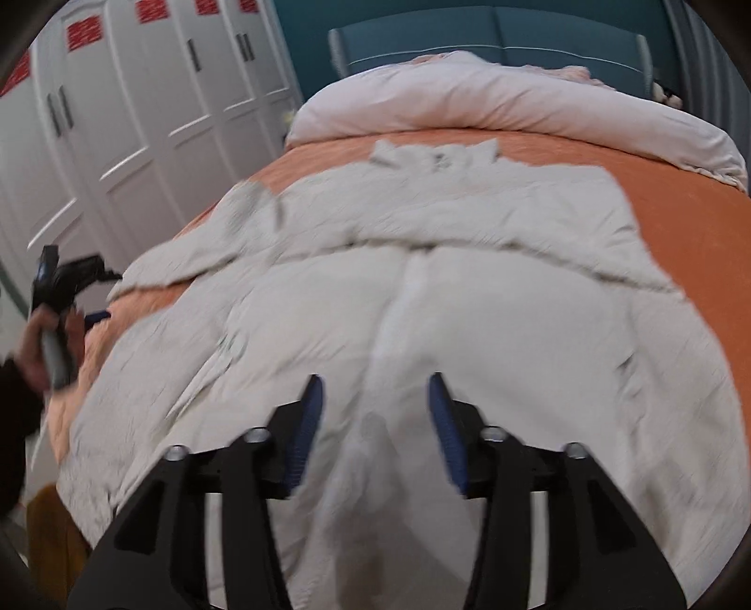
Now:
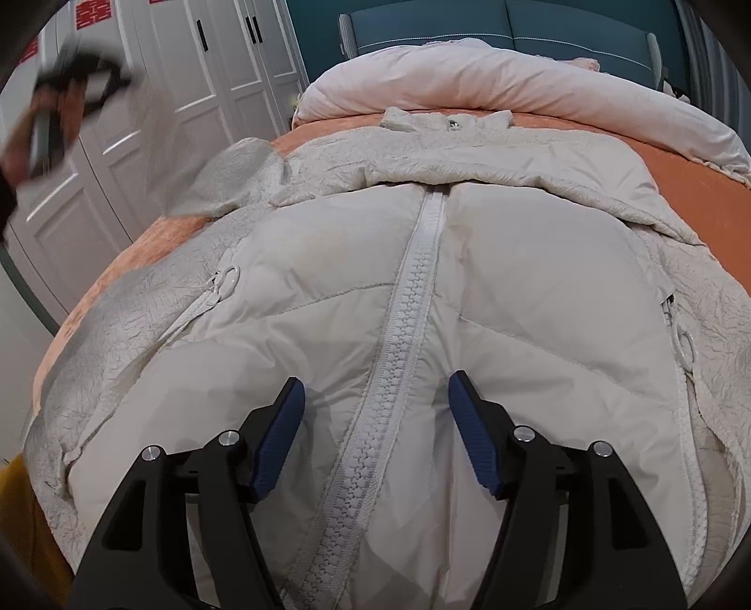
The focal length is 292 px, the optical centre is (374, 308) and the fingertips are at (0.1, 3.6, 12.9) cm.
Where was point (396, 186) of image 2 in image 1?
[381, 247]
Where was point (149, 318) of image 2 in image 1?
[170, 375]
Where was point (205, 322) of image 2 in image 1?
[222, 384]
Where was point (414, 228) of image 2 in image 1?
[395, 294]
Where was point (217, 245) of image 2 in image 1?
[223, 303]
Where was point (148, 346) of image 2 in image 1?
[173, 403]
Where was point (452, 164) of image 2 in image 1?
[433, 228]
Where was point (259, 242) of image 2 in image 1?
[260, 304]
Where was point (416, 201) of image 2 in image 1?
[398, 264]
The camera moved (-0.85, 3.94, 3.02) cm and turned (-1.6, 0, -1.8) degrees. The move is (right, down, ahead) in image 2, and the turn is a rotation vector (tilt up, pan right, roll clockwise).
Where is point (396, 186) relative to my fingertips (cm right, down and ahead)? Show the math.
Match in image 1: (381, 247)
Lens distortion: too large to triangulate
Depth ≈ 22.6 cm
Right of the camera ≈ 1.8 cm
Down from the camera ≈ -10.1 cm
Offset = (right, down, depth) - fingertips = (1.8, -10.1, 22.6) - (0.1, 3.6, 12.9) = (1.7, -13.7, 9.7) cm
If I closed now, would that point be between the fingertips? no
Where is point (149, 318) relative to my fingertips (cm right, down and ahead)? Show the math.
Match in image 1: (170, 375)
Lens distortion: too large to triangulate
Depth ≈ 16.9 cm
Right of the camera ≈ -16.7 cm
Down from the camera ≈ 0.8 cm
Offset = (right, down, depth) - fingertips = (-16.7, 0.8, 16.9) - (0.1, 3.6, 12.9) = (-16.8, -2.8, 4.0) cm
If I closed now, would that point be between the fingertips? no
